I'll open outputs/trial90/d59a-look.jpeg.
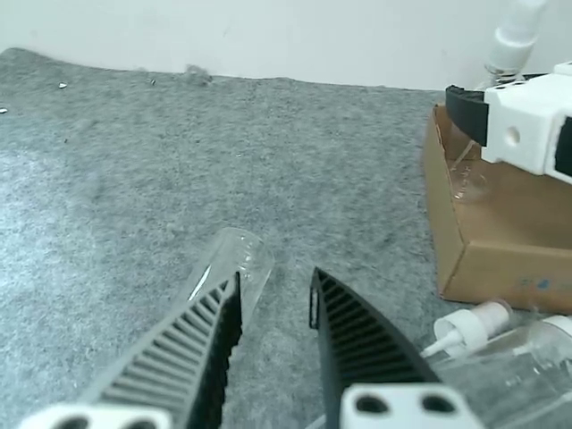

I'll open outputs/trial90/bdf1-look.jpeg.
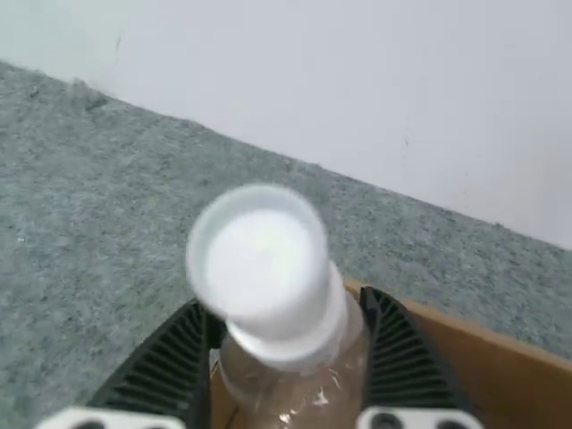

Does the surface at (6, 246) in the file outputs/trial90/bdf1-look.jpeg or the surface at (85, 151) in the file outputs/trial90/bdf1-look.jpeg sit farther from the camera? surface at (85, 151) in the file outputs/trial90/bdf1-look.jpeg
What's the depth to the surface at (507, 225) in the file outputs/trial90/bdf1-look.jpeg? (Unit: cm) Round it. 24
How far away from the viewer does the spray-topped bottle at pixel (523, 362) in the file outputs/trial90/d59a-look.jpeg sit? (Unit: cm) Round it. 22
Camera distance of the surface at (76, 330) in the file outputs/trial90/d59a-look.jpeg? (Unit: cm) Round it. 24
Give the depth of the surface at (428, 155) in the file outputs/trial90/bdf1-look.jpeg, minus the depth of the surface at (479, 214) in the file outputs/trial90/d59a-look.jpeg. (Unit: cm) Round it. -4
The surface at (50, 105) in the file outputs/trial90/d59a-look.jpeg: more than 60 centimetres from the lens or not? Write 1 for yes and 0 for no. 0
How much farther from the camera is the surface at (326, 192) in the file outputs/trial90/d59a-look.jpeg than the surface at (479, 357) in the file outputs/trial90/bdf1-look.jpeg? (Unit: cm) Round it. 17
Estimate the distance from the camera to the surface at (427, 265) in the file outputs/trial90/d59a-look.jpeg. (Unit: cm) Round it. 27
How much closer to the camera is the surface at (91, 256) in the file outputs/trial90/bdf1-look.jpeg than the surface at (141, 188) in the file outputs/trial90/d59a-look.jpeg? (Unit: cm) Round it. 12
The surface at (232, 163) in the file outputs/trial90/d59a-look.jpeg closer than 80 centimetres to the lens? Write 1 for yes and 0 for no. 1
